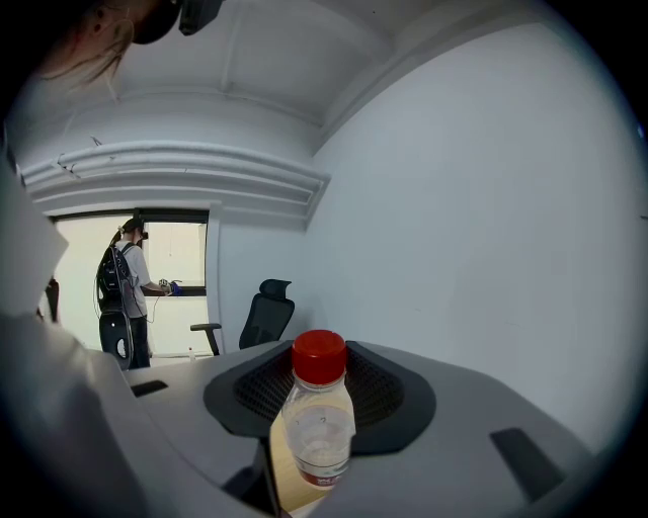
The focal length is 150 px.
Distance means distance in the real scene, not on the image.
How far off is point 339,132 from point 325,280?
4.566ft

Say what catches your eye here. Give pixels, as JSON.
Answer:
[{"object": "bottle", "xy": [318, 426]}, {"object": "person", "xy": [126, 294]}]

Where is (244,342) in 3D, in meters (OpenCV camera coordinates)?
(-0.654, 0.650, 1.135)

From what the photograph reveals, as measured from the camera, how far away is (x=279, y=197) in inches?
60.83

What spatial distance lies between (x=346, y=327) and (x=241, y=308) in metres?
1.024

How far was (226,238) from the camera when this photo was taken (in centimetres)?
130.9

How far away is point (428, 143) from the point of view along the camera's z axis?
0.550m

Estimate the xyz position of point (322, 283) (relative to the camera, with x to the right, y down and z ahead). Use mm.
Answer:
(3, 167, 1383)

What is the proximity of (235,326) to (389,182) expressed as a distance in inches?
68.92

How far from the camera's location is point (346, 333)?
1.089 meters

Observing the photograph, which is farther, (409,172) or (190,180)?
(190,180)

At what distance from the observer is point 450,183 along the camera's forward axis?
0.505m

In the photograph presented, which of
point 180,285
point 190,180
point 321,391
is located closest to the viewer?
point 321,391

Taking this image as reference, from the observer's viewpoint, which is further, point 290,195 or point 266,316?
point 290,195

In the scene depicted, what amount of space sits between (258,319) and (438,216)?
1387mm

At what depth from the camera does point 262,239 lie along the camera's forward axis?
1.484 metres

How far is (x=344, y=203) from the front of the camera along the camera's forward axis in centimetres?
112.3

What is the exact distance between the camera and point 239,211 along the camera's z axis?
1.364 meters
